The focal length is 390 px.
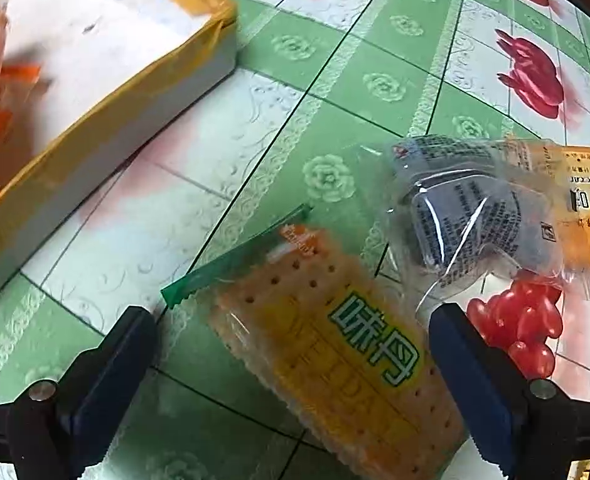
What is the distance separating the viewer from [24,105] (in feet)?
0.46

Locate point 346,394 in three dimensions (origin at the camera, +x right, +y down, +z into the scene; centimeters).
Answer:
(1.5, 4.5, 10.6)

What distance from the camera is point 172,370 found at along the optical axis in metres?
0.12

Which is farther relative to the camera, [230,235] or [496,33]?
[496,33]

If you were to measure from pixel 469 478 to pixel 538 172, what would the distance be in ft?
0.41

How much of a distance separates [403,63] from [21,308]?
0.714 ft

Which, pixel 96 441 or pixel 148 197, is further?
pixel 148 197

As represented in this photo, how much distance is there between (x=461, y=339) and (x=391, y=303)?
3.2 cm

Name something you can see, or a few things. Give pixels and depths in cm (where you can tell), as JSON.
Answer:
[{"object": "clear dark pack", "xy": [474, 207]}, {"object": "green-and-yellow cracker pack", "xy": [342, 357], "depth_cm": 11.1}]

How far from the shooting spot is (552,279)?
0.499 ft

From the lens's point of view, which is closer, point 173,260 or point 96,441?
point 96,441

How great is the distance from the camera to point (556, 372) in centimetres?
13.5

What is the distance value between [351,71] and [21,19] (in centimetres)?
20.3

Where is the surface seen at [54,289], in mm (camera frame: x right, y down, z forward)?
(-86, 20, 120)

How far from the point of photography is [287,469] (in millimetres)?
111

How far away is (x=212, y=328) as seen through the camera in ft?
0.41

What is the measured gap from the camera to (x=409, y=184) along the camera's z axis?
13.2 cm

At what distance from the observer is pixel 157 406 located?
112 mm
